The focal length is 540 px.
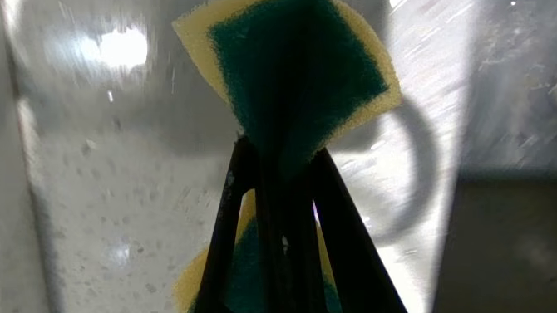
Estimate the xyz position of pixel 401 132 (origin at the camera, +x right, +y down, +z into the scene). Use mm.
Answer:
(41, -8, 190)

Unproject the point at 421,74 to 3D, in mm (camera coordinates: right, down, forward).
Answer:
(46, -27, 184)

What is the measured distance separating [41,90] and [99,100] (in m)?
0.02

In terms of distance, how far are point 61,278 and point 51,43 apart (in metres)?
0.08

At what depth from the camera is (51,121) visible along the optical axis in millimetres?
170

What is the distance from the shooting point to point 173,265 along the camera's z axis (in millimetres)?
193

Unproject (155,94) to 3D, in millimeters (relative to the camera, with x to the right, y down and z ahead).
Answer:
(-40, -20, 173)

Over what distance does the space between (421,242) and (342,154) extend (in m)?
0.05

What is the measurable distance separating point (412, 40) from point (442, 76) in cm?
1.7

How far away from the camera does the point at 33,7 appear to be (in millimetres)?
159

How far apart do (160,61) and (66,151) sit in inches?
1.71

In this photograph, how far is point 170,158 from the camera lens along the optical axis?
0.590ft

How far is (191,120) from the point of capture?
17.7 cm

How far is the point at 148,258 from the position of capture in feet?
0.62

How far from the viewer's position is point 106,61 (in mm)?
167

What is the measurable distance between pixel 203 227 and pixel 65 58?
7.3 cm

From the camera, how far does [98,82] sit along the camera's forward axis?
0.17 m

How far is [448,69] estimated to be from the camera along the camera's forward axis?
0.19 meters
